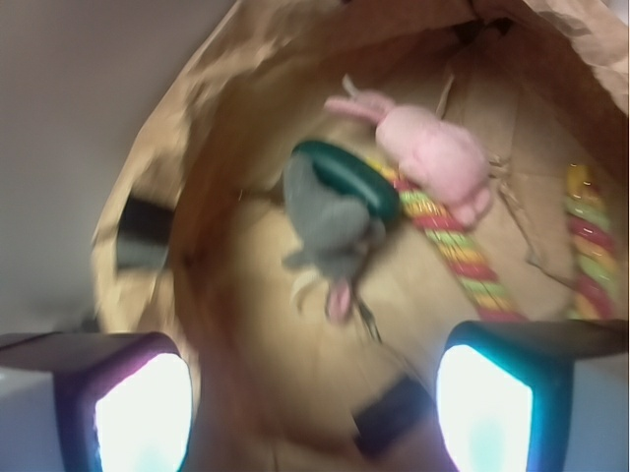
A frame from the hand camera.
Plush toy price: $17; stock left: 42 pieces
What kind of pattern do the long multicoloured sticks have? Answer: Twisted, spiralling stripes
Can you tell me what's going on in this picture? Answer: Two lit gripper fingers reach toward a crumpled brown paper container holding a pink toy animal, a gray toy animal, a dark green rounded object, twisted colourful sticks and a black block.
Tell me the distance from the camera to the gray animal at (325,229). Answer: ~5.5 in
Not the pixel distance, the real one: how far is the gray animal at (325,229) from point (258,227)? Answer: ~2.5 in
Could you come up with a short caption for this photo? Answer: Small toys and colourful twisted sticks lie inside a brown paper bag.
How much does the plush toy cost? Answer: $17
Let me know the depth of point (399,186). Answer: ~6.2 in
